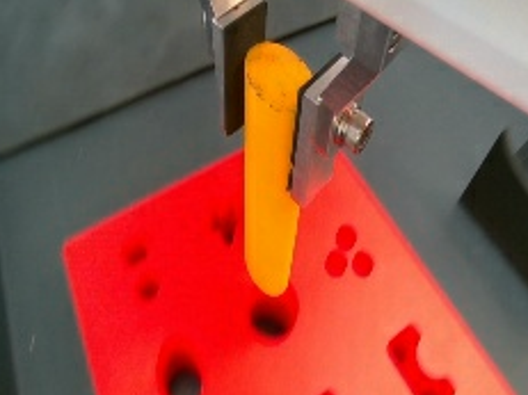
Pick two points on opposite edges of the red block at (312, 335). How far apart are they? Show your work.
Physical size ≈ 24.3 cm
Edges: (94, 388), (449, 303)
Size in the image = √((449 − 94)² + (388 − 303)²) = 365 px
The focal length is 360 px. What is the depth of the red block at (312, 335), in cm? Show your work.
Distance from the camera = focal length × physical size / size in the image = 360 × 24.3 / 365 = 24.0 cm
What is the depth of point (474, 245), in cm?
33.7
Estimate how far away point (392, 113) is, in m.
0.412
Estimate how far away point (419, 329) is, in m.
0.244
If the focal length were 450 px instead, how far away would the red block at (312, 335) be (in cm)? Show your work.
Distance from the camera = focal length × physical size / size in the image = 450 × 24.3 / 365 = 30.0 cm
